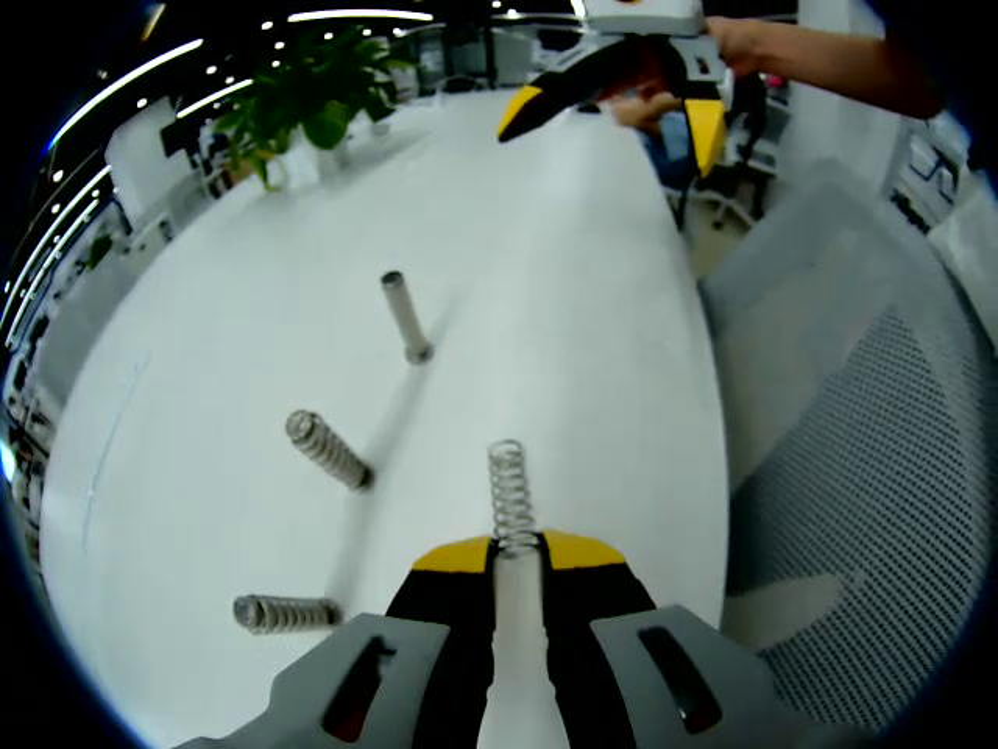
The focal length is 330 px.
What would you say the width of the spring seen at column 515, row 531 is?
1.6 cm

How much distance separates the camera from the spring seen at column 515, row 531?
12.9 cm

